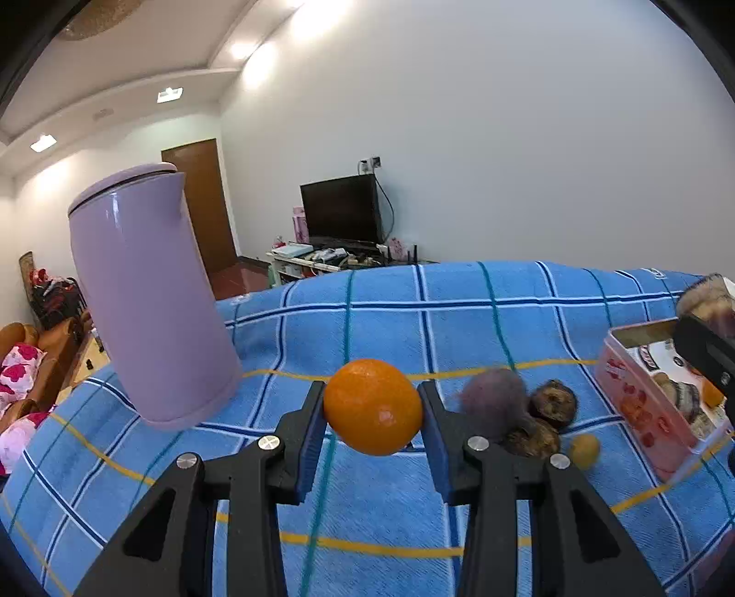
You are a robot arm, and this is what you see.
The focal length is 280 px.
**Measure the width of the tangerine at pixel (x=373, y=407) from the image. A rough figure will do.**
4 cm.

**Any idea how far the tall lilac kettle at pixel (x=147, y=294) is from the tangerine at pixel (x=373, y=407)? A rough figure will do.**
20 cm.

**Which is closest to the camera between the blue checked cloth at pixel (x=460, y=322) and the tall lilac kettle at pixel (x=147, y=294)?**
The tall lilac kettle.

**How far away does the tangerine at pixel (x=373, y=407) sit from the point where this was shot? A rough figure will do.**
9 cm.

